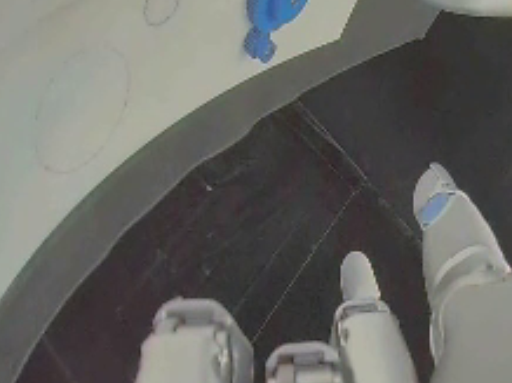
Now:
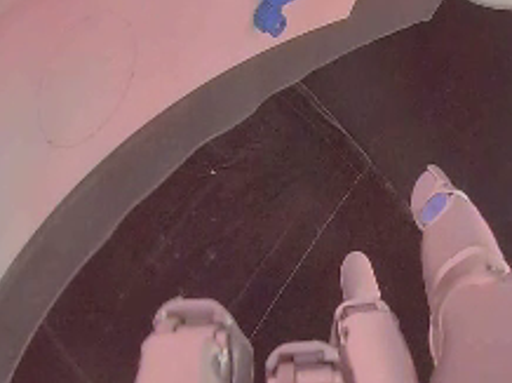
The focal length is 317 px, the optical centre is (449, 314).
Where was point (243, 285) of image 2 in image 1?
[240, 297]
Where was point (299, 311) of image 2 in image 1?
[297, 321]
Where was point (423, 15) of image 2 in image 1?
[416, 34]
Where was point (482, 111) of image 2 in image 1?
[475, 127]
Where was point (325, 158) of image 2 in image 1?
[320, 175]
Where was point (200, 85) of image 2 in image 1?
[194, 110]
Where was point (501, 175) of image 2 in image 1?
[495, 189]
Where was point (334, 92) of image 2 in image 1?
[329, 109]
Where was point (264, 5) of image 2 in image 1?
[253, 32]
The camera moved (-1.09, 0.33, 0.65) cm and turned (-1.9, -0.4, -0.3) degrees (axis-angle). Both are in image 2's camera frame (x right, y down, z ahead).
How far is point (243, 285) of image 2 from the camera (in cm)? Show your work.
In image 1: (240, 297)
Lens distortion: too large to triangulate
Depth ≈ 68.6 cm
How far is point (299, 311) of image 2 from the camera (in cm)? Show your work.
In image 1: (297, 321)
Lens distortion: too large to triangulate
Depth ≈ 76.8 cm
